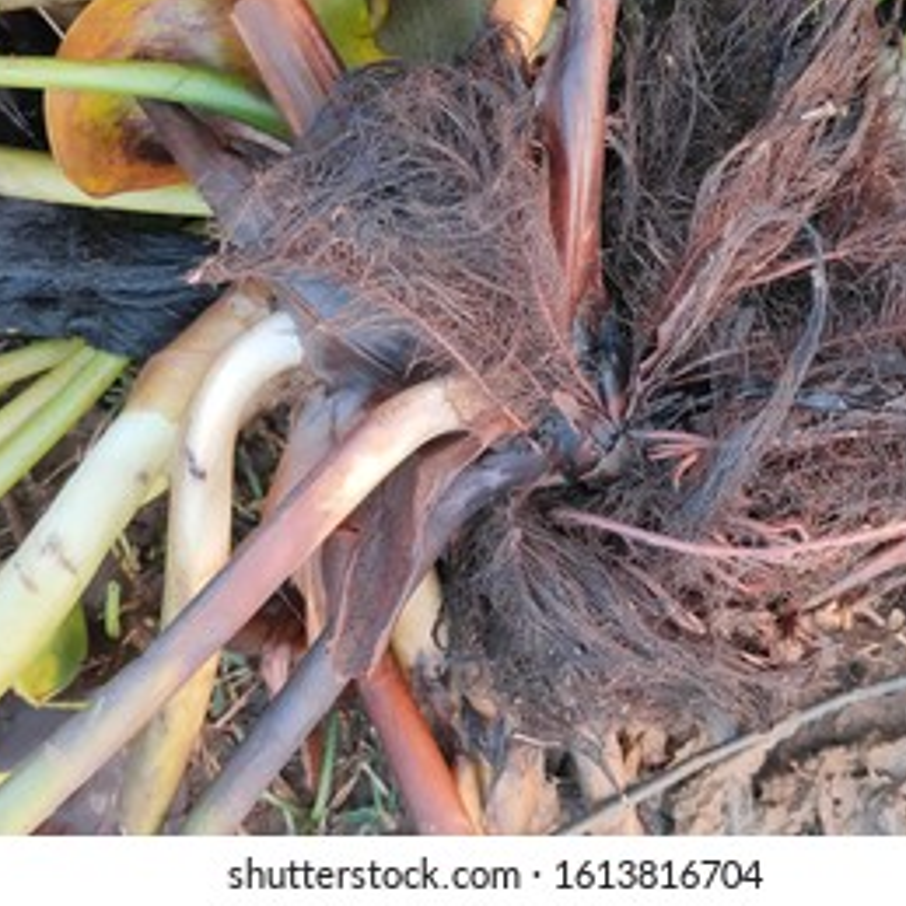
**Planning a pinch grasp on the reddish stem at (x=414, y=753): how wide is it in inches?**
0.7 inches

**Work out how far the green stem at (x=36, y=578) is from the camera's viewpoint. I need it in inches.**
35.0 inches

